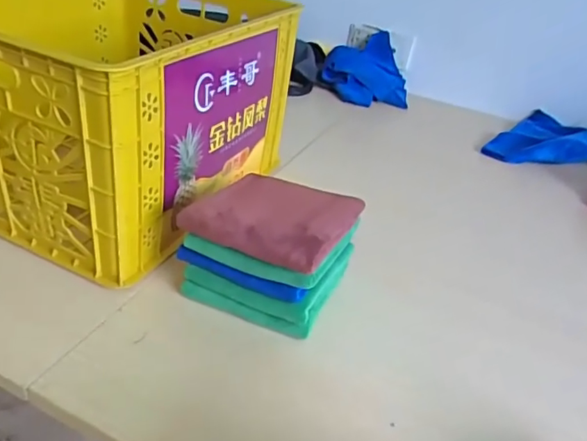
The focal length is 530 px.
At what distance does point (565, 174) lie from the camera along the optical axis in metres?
1.291

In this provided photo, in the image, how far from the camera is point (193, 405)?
21.38 inches

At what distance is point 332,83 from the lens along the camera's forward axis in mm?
1505

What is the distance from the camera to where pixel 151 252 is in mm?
713

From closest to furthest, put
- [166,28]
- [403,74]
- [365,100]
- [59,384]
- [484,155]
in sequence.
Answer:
[59,384] → [166,28] → [484,155] → [365,100] → [403,74]

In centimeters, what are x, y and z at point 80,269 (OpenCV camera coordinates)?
(-28.2, 6.5, 68.7)

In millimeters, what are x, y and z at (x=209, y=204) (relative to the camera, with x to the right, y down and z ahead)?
(-102, -20, 634)

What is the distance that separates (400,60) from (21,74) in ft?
4.326

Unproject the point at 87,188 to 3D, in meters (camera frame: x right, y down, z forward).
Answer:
(-0.242, -0.038, 0.609)

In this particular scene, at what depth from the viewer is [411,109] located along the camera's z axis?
58.55 inches

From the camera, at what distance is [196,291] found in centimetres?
66.7

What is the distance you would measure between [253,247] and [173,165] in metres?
0.178

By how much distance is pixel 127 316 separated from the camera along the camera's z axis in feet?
2.074

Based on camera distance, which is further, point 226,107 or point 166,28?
point 166,28

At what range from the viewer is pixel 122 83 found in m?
0.531

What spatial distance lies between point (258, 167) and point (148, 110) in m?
0.385

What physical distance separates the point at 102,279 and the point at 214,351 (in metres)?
0.182

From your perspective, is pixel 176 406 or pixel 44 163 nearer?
pixel 176 406

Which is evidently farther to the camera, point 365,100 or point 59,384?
point 365,100

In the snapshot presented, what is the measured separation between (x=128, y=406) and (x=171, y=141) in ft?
1.027

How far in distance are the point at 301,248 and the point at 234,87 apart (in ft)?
1.020

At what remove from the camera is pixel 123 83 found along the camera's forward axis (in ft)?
1.749

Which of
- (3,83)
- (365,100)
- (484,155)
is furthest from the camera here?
(365,100)
